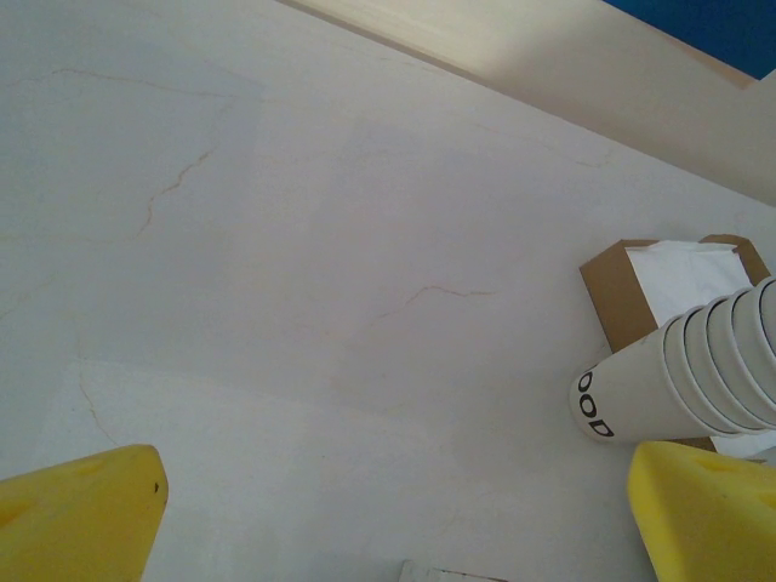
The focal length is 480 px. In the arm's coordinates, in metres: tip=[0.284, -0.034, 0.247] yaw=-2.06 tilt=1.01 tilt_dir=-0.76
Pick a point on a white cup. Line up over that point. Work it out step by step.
White cup: pixel (626, 400)
Where the gripper would land: (247, 526)
Error right in the image ≈ 0.254 m
Error up in the image ≈ 0.083 m
Image right, in the arm's axes = (cos(yaw), sin(yaw)) = (cos(-2.06), sin(-2.06)) = (-0.470, -0.883)
Image up, in the arm's axes = (-sin(yaw), cos(yaw)) = (0.883, -0.470)
Move = error right · image right + error up · image up = 0.254 · (-0.470, -0.883) + 0.083 · (0.883, -0.470) = (-0.046, -0.263) m
Target = tip + move = (0.284, -0.034) + (-0.046, -0.263) = (0.238, -0.297) m
Distance to move = √((-0.046)² + (-0.263)²) = 0.267 m
Lined up before moving (within 0.02 m)? 0.267 ≥ 0.02, so no
